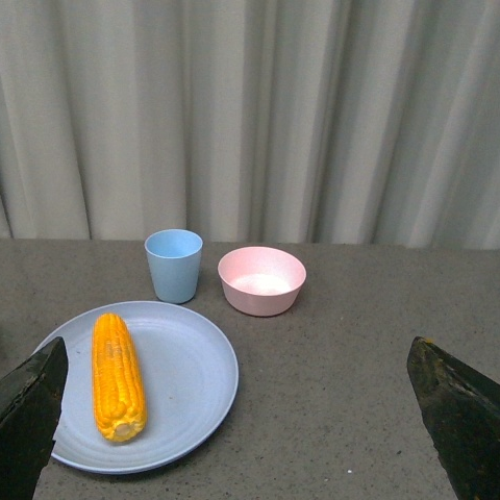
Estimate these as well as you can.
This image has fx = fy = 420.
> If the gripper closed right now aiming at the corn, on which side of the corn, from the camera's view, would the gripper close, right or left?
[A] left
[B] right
B
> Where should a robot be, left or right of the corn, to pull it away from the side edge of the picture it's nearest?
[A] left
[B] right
B
